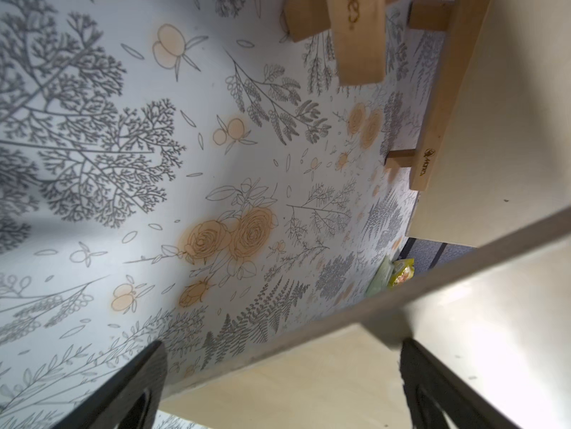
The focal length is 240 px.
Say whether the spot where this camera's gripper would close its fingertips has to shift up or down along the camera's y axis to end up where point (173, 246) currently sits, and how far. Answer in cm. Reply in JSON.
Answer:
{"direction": "up", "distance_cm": 3.3}

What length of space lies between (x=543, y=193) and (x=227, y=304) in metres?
0.369

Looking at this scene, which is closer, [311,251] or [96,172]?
[96,172]

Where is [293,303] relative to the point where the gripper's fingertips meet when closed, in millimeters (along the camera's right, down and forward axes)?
(11, 53, 205)

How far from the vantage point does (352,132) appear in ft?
0.769

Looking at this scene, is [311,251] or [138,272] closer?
[138,272]

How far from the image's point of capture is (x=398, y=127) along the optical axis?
0.315 meters

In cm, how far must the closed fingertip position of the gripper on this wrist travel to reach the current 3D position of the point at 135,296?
8.6

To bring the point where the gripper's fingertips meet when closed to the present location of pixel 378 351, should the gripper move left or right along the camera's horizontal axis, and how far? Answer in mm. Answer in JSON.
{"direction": "right", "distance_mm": 39}

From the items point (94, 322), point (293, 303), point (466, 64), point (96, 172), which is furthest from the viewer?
point (293, 303)

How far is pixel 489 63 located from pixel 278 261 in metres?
0.250

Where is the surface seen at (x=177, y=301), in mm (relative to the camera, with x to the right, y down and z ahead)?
(-69, 52, 153)

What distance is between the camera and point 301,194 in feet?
0.692

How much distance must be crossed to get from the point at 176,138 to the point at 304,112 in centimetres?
9.5

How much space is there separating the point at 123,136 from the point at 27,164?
3.0 centimetres

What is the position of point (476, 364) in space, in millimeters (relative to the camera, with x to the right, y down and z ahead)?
(76, 56, 98)

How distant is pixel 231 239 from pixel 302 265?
0.419 feet

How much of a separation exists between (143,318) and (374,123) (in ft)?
0.859

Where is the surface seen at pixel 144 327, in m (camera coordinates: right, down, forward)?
(-0.084, 0.063, 0.142)

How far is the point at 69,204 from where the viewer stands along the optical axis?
9.0 centimetres

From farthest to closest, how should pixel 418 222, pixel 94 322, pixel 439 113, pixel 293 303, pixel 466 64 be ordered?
pixel 418 222, pixel 293 303, pixel 439 113, pixel 466 64, pixel 94 322

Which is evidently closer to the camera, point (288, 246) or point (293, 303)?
point (288, 246)

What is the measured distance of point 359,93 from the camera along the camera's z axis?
0.699 feet

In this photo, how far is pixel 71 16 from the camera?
0.072 m

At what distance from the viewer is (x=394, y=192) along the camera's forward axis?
0.434 metres

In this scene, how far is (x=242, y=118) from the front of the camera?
13.3cm

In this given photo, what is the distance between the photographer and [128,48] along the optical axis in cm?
8.5
